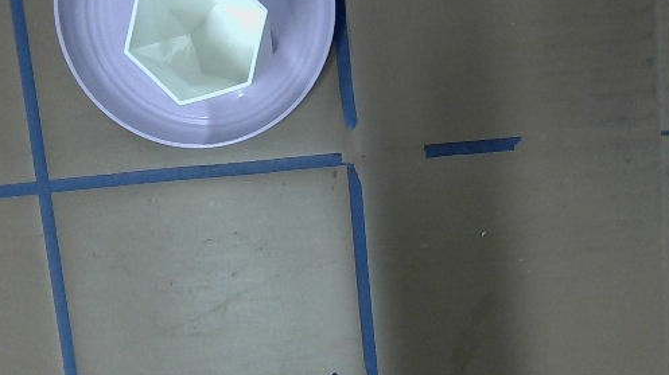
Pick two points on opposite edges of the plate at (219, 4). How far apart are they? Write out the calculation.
True size: about 20.0 cm
Edge pixels: (54, 4), (334, 4)
Size in pixels = 334 - 54 = 280 px
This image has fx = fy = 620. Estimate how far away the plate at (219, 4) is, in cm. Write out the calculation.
Depth = focal length * true size / size in pixels = 620 * 20.0 / 280 = 44.3 cm
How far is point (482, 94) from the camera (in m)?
0.47
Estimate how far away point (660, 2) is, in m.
0.47
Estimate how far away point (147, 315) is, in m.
0.49
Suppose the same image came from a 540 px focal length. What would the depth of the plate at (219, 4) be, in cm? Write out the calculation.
Depth = focal length * true size / size in pixels = 540 * 20.0 / 280 = 38.6 cm
